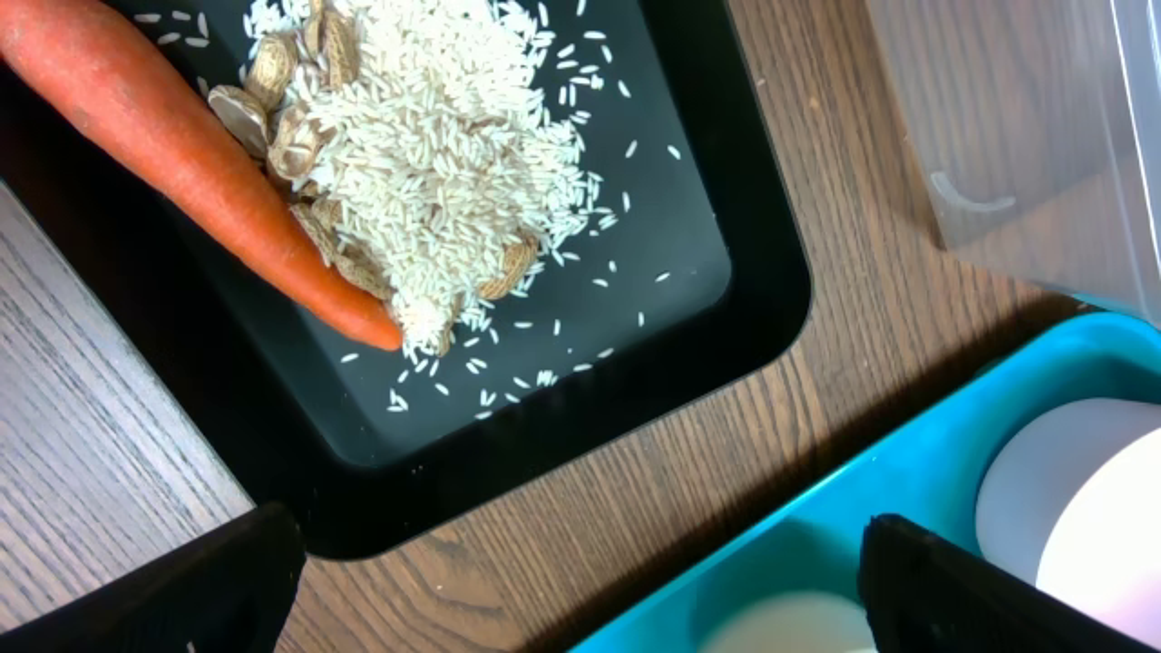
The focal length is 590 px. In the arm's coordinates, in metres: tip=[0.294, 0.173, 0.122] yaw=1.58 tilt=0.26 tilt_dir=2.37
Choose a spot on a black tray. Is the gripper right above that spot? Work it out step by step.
Black tray: at (376, 477)
Spot straight below the gripper: (518, 327)
Offset right in the picture ~ -0.054 m
Offset up in the picture ~ -0.057 m
Picture right, in the arm's axes = (cos(yaw), sin(yaw)) = (cos(1.58), sin(1.58)) = (-0.009, 1.000)
Picture up, in the arm's axes = (-sin(yaw), cos(yaw)) = (-1.000, -0.009)
Move = offset right * picture right + offset up * picture up = -0.054 * (-0.009, 1.000) + (-0.057) * (-1.000, -0.009) = (0.057, -0.053) m
Goal = tip + move = (0.294, 0.173) + (0.057, -0.053) = (0.351, 0.120) m
Length of the move = sqrt(0.057**2 + (-0.053)**2) = 0.078 m
Lined up (within 0.02 m)? 0.078 >= 0.02, so no
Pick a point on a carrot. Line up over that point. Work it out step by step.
Carrot: at (78, 53)
Spot straight below the gripper: (518, 327)
Offset right in the picture ~ -0.110 m
Offset up in the picture ~ 0.082 m
Picture right, in the arm's axes = (cos(yaw), sin(yaw)) = (cos(1.58), sin(1.58)) = (-0.009, 1.000)
Picture up, in the arm's axes = (-sin(yaw), cos(yaw)) = (-1.000, -0.009)
Move = offset right * picture right + offset up * picture up = -0.110 * (-0.009, 1.000) + 0.082 * (-1.000, -0.009) = (-0.081, -0.111) m
Goal = tip + move = (0.294, 0.173) + (-0.081, -0.111) = (0.213, 0.062) m
Length of the move = sqrt((-0.081)**2 + (-0.111)**2) = 0.137 m
Lined up before the move (within 0.02 m)? 0.137 >= 0.02, so no
